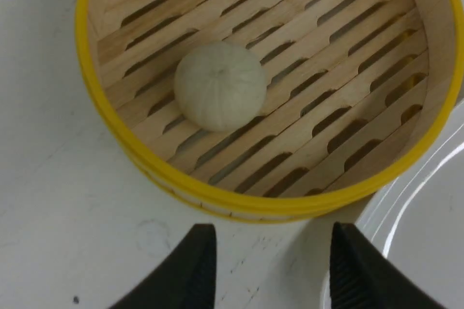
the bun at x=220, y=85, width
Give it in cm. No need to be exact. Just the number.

5

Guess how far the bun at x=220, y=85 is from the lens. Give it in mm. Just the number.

237

